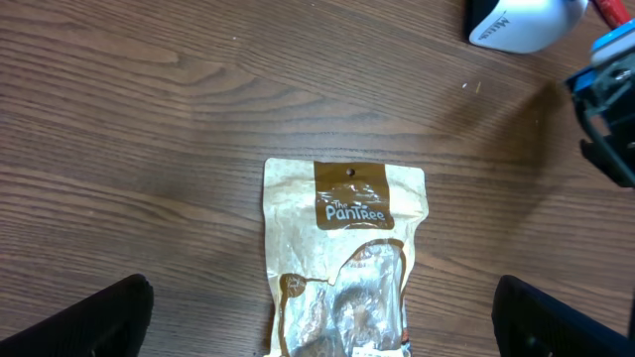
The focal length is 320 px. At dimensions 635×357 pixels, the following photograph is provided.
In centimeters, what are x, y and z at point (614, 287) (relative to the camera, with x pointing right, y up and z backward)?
(34.3, -12.5, -37.0)

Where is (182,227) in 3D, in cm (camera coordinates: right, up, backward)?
(-11.5, -4.0, -26.9)

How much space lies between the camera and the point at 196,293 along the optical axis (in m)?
0.270

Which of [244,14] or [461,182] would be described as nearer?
[244,14]

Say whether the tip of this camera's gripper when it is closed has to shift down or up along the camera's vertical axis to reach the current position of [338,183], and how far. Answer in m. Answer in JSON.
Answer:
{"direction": "up", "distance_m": 0.030}

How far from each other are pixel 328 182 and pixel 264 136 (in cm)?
7.1

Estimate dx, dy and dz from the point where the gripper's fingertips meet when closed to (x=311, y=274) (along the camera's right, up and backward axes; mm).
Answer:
(-6, -48, -182)

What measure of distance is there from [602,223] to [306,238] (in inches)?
13.97

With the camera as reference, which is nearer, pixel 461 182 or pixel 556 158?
pixel 461 182

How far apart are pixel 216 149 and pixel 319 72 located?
0.118 metres

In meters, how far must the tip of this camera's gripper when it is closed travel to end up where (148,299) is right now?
0.048

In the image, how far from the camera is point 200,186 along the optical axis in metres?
0.274

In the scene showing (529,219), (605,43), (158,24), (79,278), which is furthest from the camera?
(529,219)

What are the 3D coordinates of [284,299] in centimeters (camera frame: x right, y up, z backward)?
(-3.0, -10.4, -27.7)

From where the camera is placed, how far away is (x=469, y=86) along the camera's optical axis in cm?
33.7

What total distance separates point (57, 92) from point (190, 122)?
10.3 cm

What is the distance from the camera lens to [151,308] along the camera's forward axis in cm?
9.4

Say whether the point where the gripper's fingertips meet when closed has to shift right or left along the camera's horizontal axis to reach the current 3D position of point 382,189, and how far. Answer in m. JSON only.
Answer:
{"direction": "right", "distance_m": 0.061}

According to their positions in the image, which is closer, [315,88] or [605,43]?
[605,43]

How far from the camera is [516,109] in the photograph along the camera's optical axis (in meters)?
0.350

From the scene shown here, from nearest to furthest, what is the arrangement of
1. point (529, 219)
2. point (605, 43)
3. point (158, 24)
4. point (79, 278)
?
point (605, 43)
point (79, 278)
point (158, 24)
point (529, 219)

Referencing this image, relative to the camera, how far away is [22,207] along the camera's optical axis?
24.4cm

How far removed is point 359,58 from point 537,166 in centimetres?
23.0

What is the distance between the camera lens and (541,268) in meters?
0.349

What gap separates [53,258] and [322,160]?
0.230 metres

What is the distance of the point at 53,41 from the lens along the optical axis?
0.253m

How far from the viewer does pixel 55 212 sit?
24.9cm
